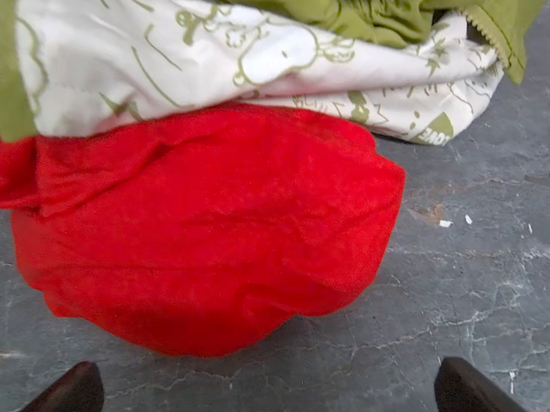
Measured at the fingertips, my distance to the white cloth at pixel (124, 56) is 0.10 meters.
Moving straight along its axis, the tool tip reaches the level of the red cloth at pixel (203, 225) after 0.04 meters.
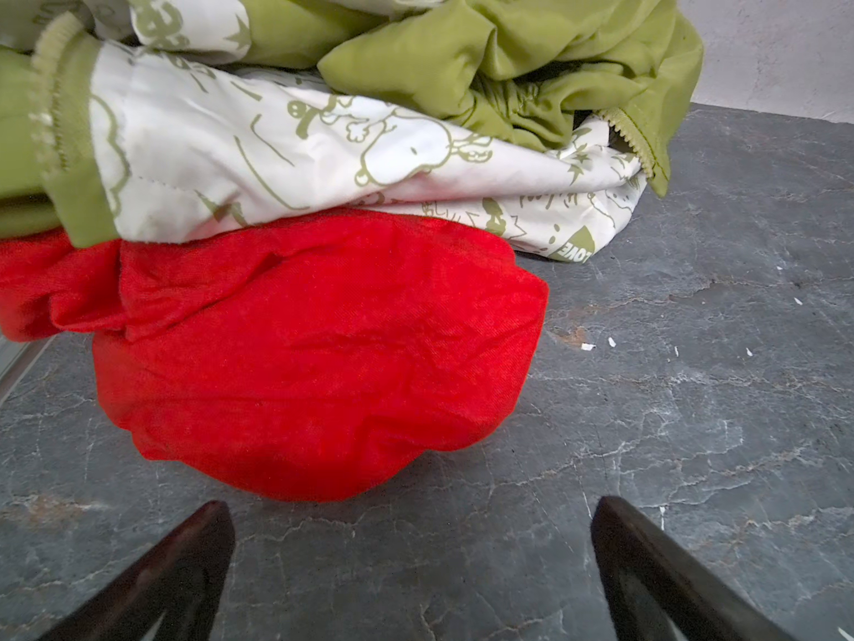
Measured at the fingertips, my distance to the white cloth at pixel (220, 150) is 0.10 meters.
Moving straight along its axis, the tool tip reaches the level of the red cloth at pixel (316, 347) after 0.04 meters.
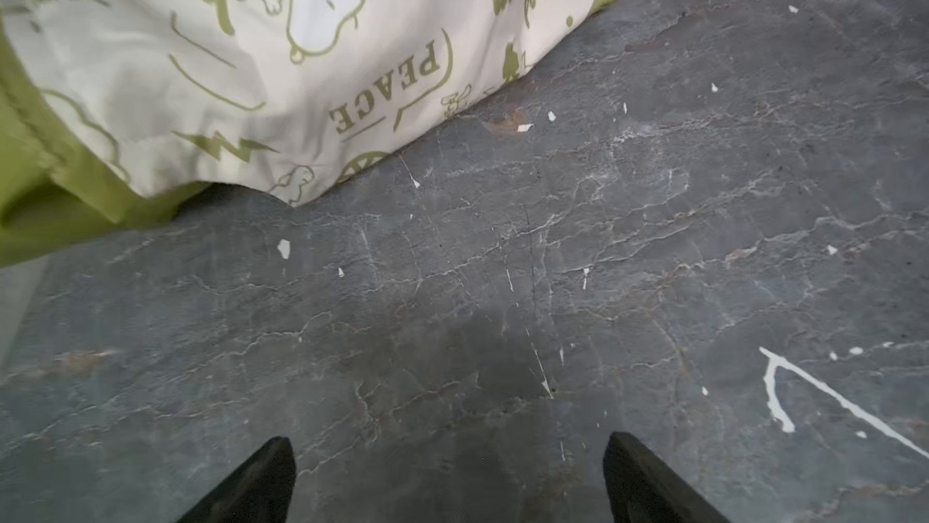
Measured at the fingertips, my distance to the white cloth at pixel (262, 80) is 0.12 meters.
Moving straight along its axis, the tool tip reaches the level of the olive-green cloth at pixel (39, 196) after 0.03 meters.
